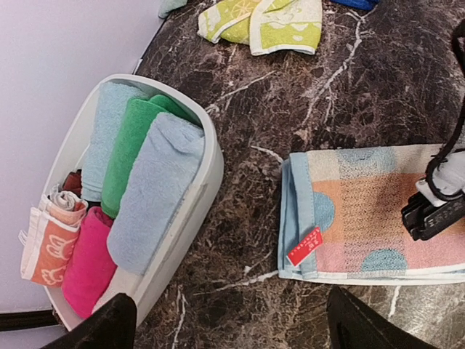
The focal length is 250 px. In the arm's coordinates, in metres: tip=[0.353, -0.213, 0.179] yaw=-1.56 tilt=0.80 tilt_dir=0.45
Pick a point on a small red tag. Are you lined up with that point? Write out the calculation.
Small red tag: pixel (314, 239)
Going straight down, the gripper lands at: (294, 270)
Gap right in the picture ≈ 0.021 m
Gap up in the picture ≈ 0.029 m
Picture right, in the arm's axes = (cos(yaw), sin(yaw)) = (cos(-1.56), sin(-1.56)) = (0.011, -1.000)
Picture up, in the arm's axes = (-sin(yaw), cos(yaw)) = (1.000, 0.011)
Move = gap right · picture right + gap up · picture up = 0.021 · (0.011, -1.000) + 0.029 · (1.000, 0.011) = (0.029, -0.021) m
Goal = tip + move = (0.353, -0.213) + (0.029, -0.021) = (0.382, -0.234) m
Length of the move = √(0.029² + (-0.021)²) = 0.036 m
Lined up (within 0.02 m)? 0.036 ≥ 0.02, so no
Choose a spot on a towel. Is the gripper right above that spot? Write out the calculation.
Towel: pixel (167, 163)
Going straight down, the gripper lands at: (294, 270)
Gap right in the picture ≈ -0.101 m
Gap up in the picture ≈ 0.103 m
Picture right, in the arm's axes = (cos(yaw), sin(yaw)) = (cos(-1.56), sin(-1.56)) = (0.011, -1.000)
Picture up, in the arm's axes = (-sin(yaw), cos(yaw)) = (1.000, 0.011)
Move = gap right · picture right + gap up · picture up = -0.101 · (0.011, -1.000) + 0.103 · (1.000, 0.011) = (0.102, 0.102) m
Goal = tip + move = (0.353, -0.213) + (0.102, 0.102) = (0.455, -0.111) m
Length of the move = √(0.102² + 0.102²) = 0.144 m
Lined up (within 0.02 m)? 0.144 ≥ 0.02, so no
